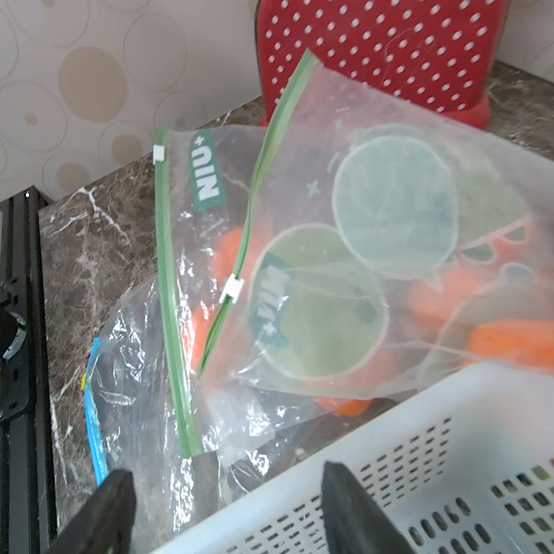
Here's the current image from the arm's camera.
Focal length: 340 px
If the green zip strip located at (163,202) is struck on the side facing away from the orange located at (533,344), which way does it get knocked from the camera's view, left or right? -> right
After a quarter turn clockwise of the image, which of the orange located at (533,344) or the green zip strip lies closer to the right edge? -> the green zip strip
Someone named the side of the green zip strip that the orange located at (533,344) is on and got it wrong. Which side did they name, right or left? -> left
Scanning upward from the bottom edge of the image, which of the orange located at (533,344) or the green zip strip do you hit first? -> the orange
Could the gripper sweep through the whole left half of the photo and hit the part of the white perforated basket located at (523,495)? -> no
